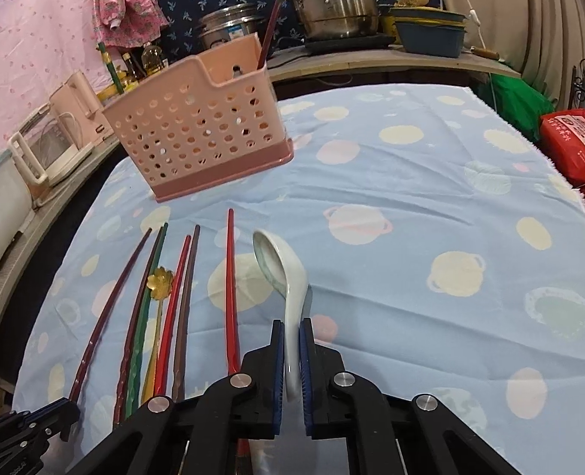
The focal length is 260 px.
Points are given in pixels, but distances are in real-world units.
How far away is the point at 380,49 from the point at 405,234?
0.773 metres

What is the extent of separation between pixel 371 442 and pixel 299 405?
8.4cm

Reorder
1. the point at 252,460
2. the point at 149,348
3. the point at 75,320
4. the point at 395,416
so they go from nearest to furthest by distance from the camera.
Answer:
1. the point at 395,416
2. the point at 252,460
3. the point at 149,348
4. the point at 75,320

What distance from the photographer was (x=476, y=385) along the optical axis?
0.095 m

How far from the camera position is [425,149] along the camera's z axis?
0.783 ft

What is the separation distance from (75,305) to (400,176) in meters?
0.364

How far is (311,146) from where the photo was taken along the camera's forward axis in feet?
0.957

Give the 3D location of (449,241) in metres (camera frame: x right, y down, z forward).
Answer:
(0.107, 0.001, 0.159)

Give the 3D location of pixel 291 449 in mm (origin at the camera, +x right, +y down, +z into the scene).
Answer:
(-1, 103, 100)

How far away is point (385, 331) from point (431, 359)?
0.030m

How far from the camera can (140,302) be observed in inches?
7.71

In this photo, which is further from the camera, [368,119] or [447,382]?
[368,119]

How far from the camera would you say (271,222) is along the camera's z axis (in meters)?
0.217

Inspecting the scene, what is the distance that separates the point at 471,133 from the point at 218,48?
0.998 ft

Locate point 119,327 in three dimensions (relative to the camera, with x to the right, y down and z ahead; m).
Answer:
(-0.148, 0.073, 0.183)

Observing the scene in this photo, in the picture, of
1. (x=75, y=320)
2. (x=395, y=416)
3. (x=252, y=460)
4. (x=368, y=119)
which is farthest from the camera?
(x=368, y=119)

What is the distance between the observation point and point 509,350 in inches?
3.90

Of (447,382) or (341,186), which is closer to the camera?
(447,382)

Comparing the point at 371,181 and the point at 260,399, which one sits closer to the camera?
the point at 260,399

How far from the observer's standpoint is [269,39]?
21.8 cm

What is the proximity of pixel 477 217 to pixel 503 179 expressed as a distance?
0.231ft

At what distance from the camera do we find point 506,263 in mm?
135

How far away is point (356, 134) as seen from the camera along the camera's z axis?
0.952ft
